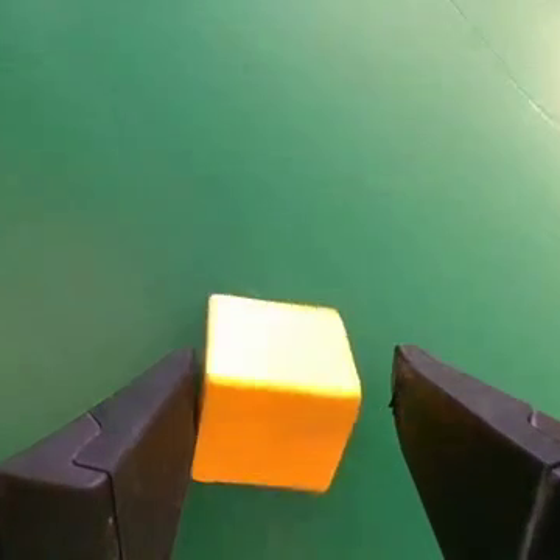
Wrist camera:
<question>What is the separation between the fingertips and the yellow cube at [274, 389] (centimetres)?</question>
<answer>2.0 centimetres.</answer>
